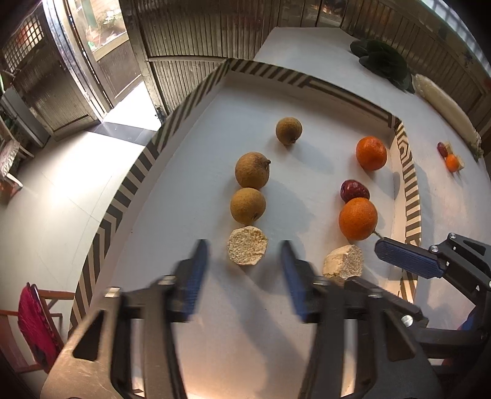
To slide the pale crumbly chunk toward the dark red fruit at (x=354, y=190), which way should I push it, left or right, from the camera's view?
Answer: Right
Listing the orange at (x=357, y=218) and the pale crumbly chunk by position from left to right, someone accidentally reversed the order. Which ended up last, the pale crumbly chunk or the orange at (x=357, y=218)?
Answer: The pale crumbly chunk
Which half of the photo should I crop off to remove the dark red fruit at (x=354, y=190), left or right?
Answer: Right
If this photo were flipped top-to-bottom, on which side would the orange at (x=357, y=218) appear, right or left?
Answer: Right
